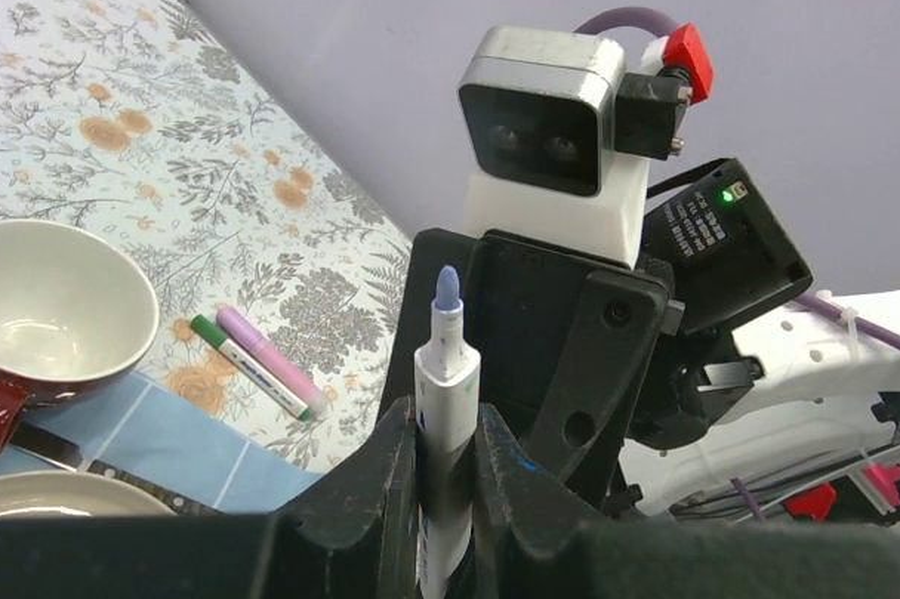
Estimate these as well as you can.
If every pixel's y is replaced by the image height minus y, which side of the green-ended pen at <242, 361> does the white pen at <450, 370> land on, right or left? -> right
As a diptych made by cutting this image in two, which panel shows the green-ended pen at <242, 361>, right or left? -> left
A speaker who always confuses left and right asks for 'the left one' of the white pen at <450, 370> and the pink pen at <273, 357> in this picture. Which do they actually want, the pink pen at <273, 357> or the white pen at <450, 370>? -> the white pen
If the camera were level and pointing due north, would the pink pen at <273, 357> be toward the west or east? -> west
